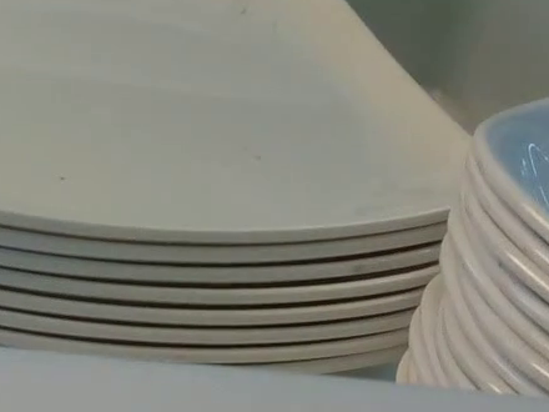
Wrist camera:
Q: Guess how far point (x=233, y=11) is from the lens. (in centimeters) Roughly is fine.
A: 50 cm.
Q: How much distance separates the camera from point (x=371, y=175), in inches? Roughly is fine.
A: 15 in.
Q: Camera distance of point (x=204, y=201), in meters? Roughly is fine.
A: 0.36 m.
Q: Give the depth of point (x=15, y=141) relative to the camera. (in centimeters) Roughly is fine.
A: 37 cm.
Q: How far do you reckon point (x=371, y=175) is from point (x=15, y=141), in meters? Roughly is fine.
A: 0.12 m.
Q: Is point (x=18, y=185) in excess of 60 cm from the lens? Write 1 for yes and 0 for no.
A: 0
